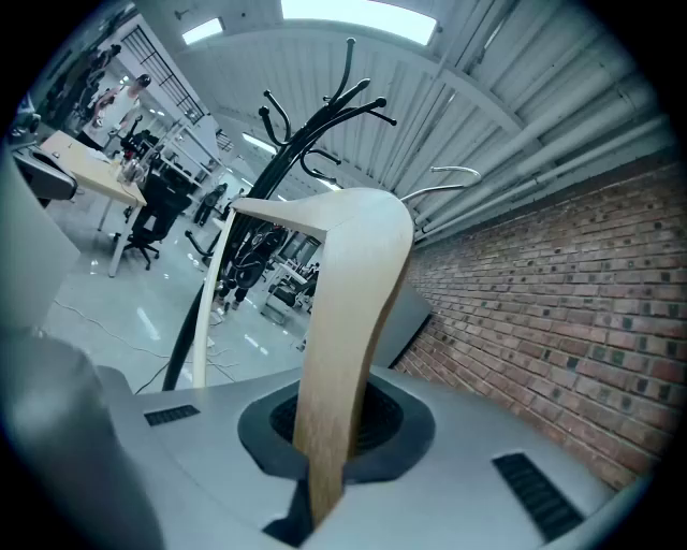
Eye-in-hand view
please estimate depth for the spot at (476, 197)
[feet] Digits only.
3.7
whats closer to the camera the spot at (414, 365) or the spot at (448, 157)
spot at (414, 365)
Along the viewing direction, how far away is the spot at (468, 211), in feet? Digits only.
4.2
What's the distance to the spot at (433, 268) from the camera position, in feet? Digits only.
5.7
